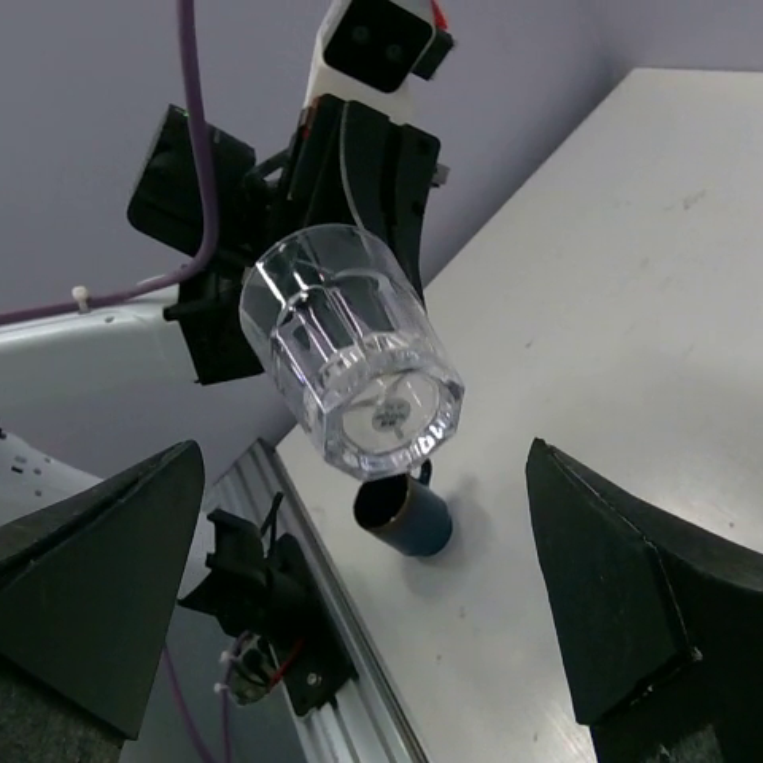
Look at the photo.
**Question:** How far left or right should I steer the arm to line up with the dark mug located at <398, 509>? I need it in inches. Answer in JSON. Positive means left.
**Answer:** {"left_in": -0.6}

**Question:** How far must the end effector move forward until its tips are level with the dark mug located at <398, 509>? I need it in inches. Answer in JSON.
**Answer:** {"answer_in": 7.7}

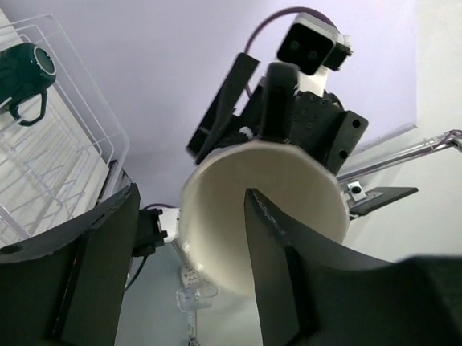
**Question:** How far left or right should I steer the arm to line up with the dark green mug located at <23, 69>? I need it in inches. Answer in JSON. Use signs: + is left.
**Answer:** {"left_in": 10.1}

**Question:** How far must the end effector move forward until its tips are level with the dark green mug located at <23, 69>? I need it in inches. Answer in JSON.
**Answer:** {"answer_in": 11.7}

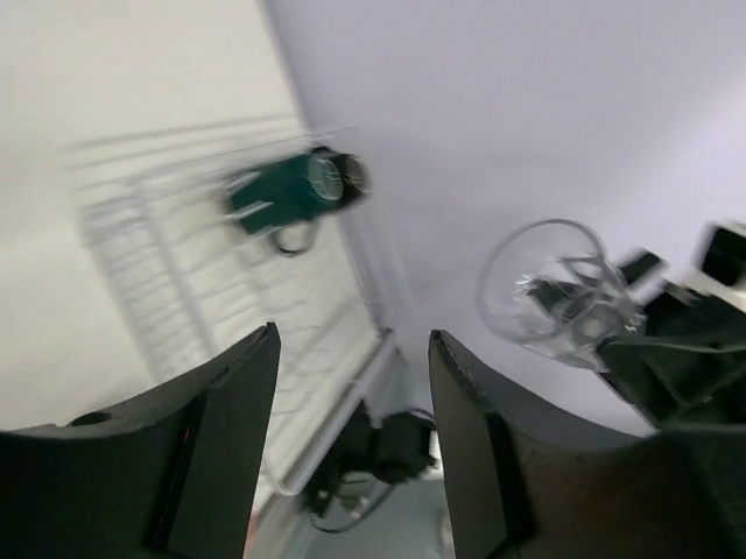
**Question:** How far left or right should I steer the arm to line up with the dish rack located at <195, 282>? I need it in inches. Answer in JSON. Positive means left.
**Answer:** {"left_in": 7.4}

**Question:** How far must the end effector move forward until its tips are level with the dish rack located at <195, 282>? I need it in inches. Answer in JSON.
**Answer:** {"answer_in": 9.1}

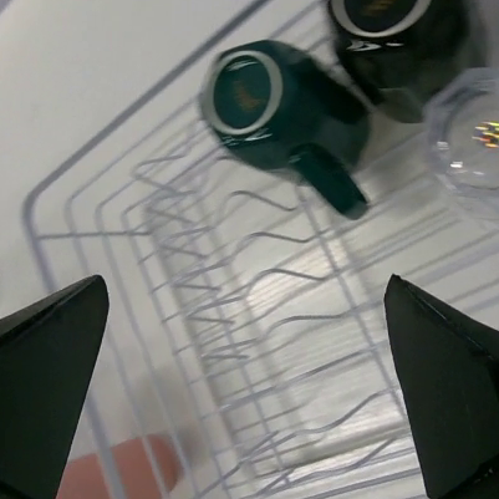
**Question:** How far left or right should I steer the arm to line up with the dark green mug located at <285, 118>? I need it in inches. Answer in JSON. Use signs: + is left.
**Answer:** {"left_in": -0.7}

**Question:** How far must the end effector move forward until its tips are level with the dark green mug located at <285, 118>? I need it in inches. Answer in JSON.
**Answer:** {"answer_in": 5.2}

